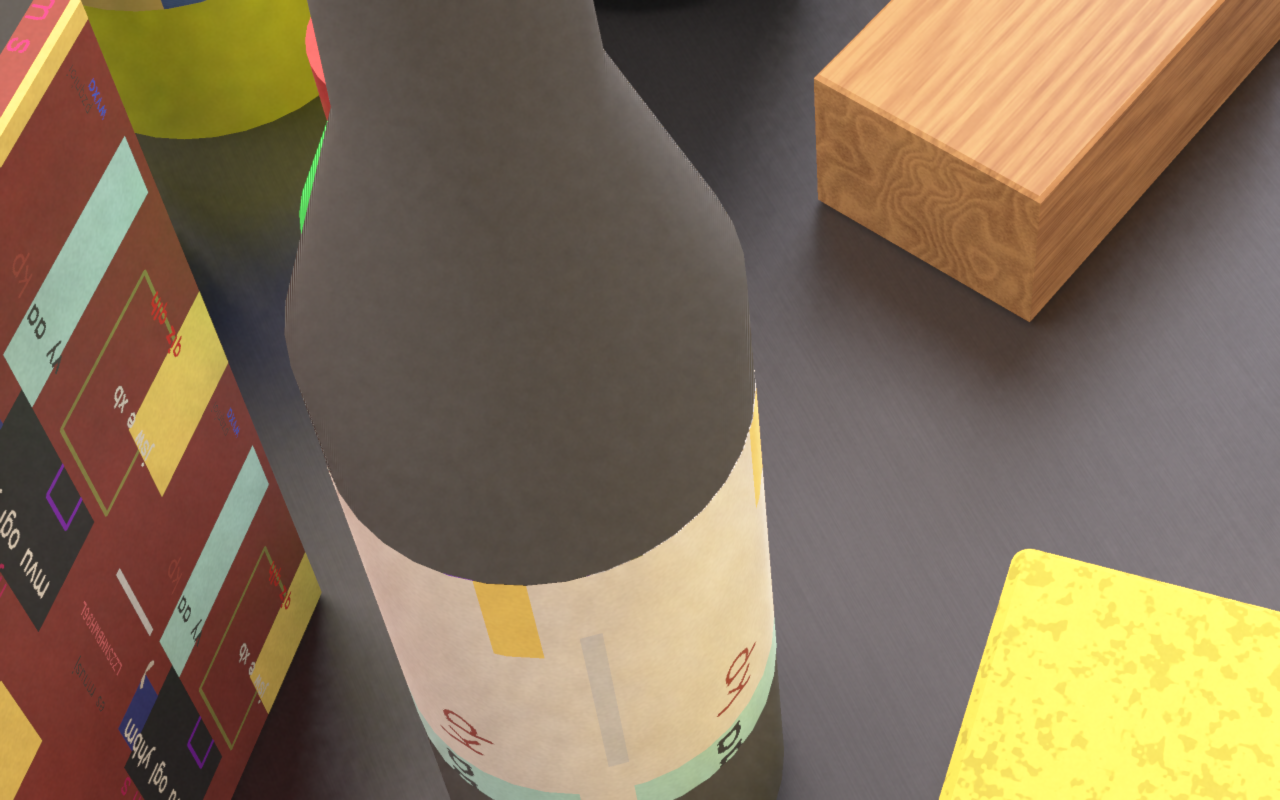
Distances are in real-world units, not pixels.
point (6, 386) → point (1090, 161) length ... 21.6 centimetres
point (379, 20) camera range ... 23.7 centimetres
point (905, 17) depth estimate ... 45.3 centimetres
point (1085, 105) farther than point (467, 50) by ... 19.7 centimetres
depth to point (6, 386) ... 30.7 centimetres
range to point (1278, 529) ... 42.7 centimetres
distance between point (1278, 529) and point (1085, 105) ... 8.7 centimetres
